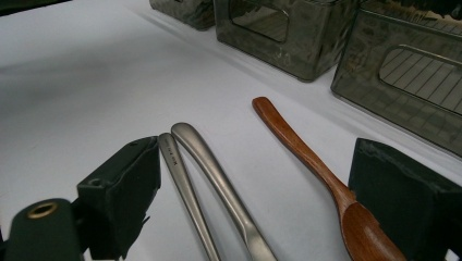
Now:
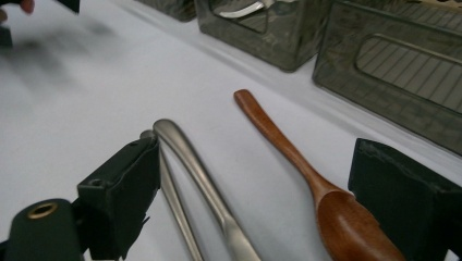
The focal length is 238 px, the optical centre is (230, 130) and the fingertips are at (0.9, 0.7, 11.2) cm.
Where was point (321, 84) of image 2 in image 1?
[341, 94]
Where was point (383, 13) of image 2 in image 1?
[408, 23]
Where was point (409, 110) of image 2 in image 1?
[432, 122]
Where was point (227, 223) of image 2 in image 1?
[247, 230]
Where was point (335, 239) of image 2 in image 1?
[362, 252]
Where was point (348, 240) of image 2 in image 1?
[375, 254]
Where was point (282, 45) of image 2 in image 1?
[301, 55]
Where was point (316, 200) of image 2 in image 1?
[340, 210]
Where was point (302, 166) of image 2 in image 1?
[324, 175]
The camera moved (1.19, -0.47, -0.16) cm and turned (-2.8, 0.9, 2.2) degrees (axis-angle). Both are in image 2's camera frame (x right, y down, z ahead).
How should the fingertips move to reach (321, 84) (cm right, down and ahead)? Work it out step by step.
Match in image 1: (341, 94)
Lens distortion: small, but there's too little parallax to triangulate reliably
Estimated depth ≈ 21.8 cm
Right of the camera = (x - centre x) × depth / focal length = (321 - 230) × 21.8 / 238 = 8.3 cm
Down from the camera = (y - centre y) × depth / focal length = (84 - 130) × 21.8 / 238 = -4.2 cm
Offset = (right, down, depth) - fingertips = (8.3, -4.2, 21.8) - (0.9, 0.7, 11.2) = (7.4, -4.9, 10.6) cm
Between the fingers? no
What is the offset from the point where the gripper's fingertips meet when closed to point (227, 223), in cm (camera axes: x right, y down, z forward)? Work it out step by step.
Match in image 1: (247, 230)
Lens distortion: small
Without the rotation = (247, 230) rotated by (2.8, -0.9, -2.2) degrees = (246, 216)
Parallax in x = 246 - 227 = 19 px
Pixels from centre = 246 - 230 = 16 px
Depth = (focal length × move right - pixels from centre × move ahead) / parallax = (238 × 1.19 - 16 × (-0.16)) / 19 = (283.22 - (-2.56)) / 19 = 285.78 / 19 = 15.0 cm
Right of the camera = (x - centre x) × depth / focal length = (227 - 230) × 15.0 / 238 = -0.2 cm
Down from the camera = (y - centre y) × depth / focal length = (223 - 130) × 15.0 / 238 = 5.9 cm
Offset = (right, down, depth) - fingertips = (-0.2, 5.9, 15.0) - (0.9, 0.7, 11.2) = (-1.1, 5.2, 3.8) cm
Between the fingers? no
